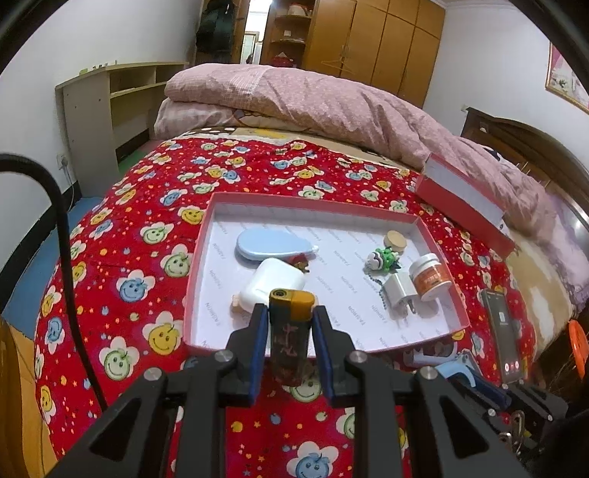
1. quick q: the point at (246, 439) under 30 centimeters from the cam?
yes
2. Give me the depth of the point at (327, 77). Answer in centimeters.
71.9 centimeters
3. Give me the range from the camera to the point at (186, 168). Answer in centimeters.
36.5 centimeters
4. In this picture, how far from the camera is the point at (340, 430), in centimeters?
13.7 centimeters
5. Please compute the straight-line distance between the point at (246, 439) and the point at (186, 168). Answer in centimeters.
39.5 centimeters
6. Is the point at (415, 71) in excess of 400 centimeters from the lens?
no
